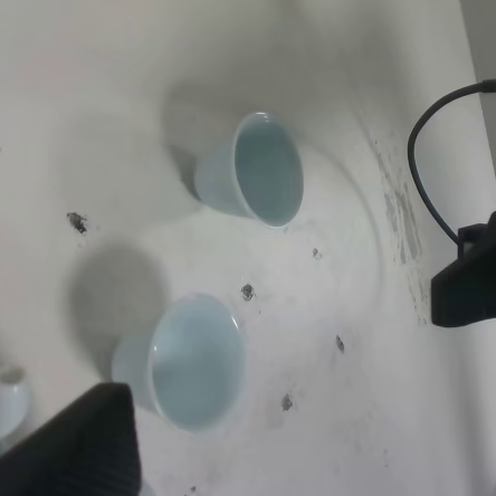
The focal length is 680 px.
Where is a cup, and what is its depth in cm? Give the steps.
Location: (248, 178)
Edges: (223, 143), (292, 217)
Apparent size = √((292 - 223)² + (217 - 143)²) = 101 px
Physical size ≈ 5.2 cm
Distance = focal length × physical size / apparent size = 680 × 5.2 / 101 = 35.0 cm
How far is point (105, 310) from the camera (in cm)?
29.3
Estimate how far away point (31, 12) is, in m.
0.28
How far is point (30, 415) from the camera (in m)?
0.26
